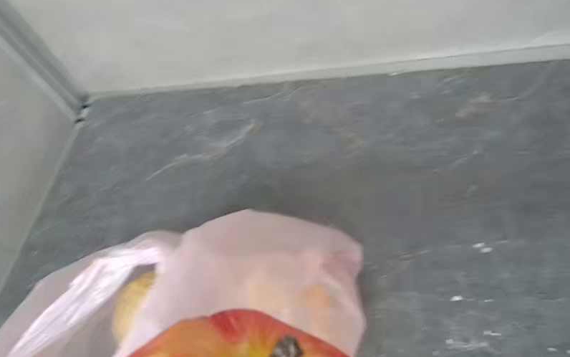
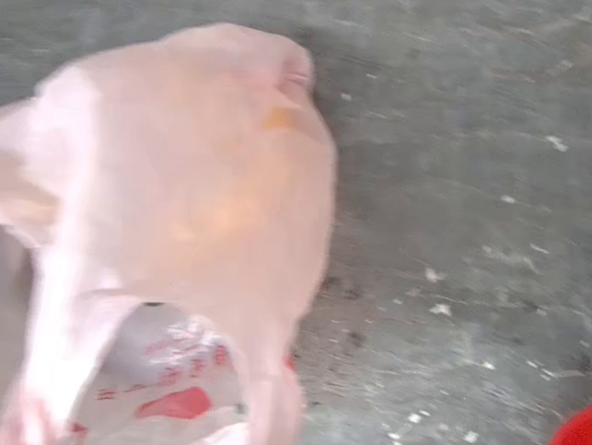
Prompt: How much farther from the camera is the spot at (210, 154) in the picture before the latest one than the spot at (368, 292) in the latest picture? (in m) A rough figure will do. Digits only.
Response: 0.31

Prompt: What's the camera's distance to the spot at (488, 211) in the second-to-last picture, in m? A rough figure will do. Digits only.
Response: 0.48

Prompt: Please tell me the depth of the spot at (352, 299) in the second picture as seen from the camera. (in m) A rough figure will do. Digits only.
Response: 0.36

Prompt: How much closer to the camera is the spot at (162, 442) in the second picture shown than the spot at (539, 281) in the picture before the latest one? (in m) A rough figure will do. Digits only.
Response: 0.14

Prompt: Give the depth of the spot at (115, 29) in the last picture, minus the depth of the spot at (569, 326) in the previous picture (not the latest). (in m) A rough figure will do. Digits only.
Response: 0.11

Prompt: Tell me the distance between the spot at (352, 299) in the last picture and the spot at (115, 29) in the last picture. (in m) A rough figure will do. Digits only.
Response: 0.37

